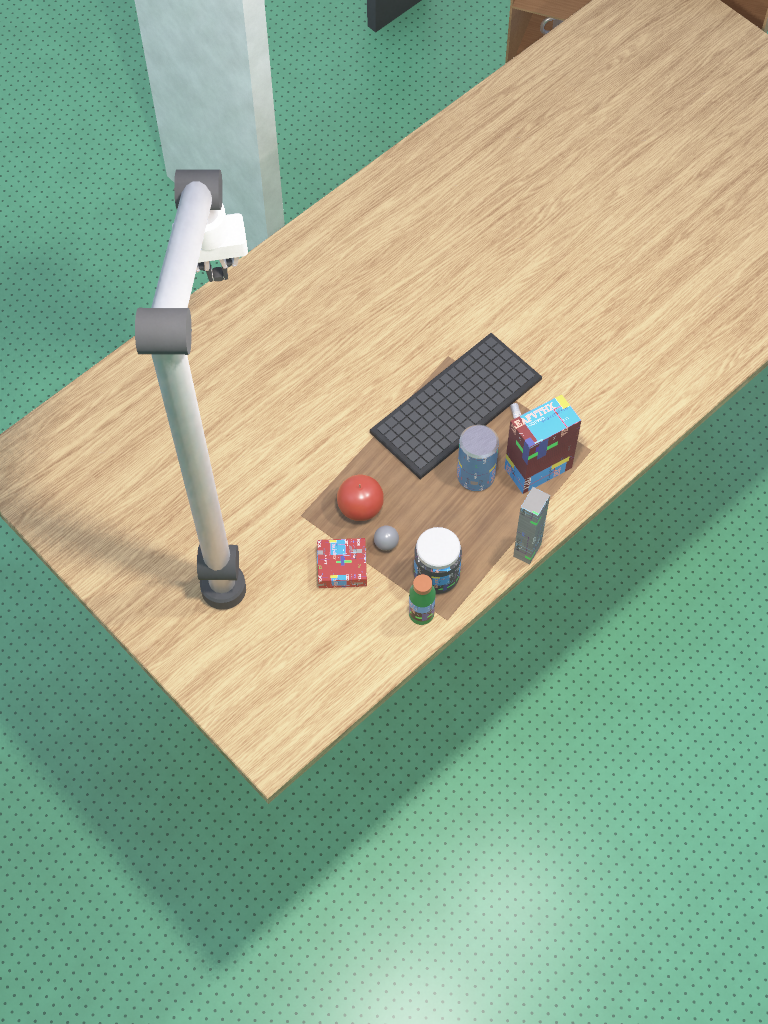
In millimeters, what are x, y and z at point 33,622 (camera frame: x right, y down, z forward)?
(-776, 245, 3645)

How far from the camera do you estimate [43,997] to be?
3.266 metres

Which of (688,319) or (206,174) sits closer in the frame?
(206,174)

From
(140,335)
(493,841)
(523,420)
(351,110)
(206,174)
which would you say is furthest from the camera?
(351,110)

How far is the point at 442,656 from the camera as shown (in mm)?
3604

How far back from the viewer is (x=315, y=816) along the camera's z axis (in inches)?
135.30

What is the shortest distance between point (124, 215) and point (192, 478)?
1.992 m

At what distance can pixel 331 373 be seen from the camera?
9.730ft

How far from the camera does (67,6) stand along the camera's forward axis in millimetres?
4505

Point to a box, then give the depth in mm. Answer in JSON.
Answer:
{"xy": [531, 525], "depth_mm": 2666}

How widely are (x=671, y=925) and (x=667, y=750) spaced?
0.372 metres

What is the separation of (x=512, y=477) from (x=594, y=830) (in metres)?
0.942

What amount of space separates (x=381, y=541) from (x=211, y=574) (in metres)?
0.301

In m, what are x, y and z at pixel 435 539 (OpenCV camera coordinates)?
(0.084, 0.045, 2.688)

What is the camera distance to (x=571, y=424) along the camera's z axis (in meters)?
2.725

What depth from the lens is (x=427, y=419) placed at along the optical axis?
2.899 metres

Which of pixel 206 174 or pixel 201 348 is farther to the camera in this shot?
pixel 201 348

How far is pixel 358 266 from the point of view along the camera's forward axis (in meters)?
3.076
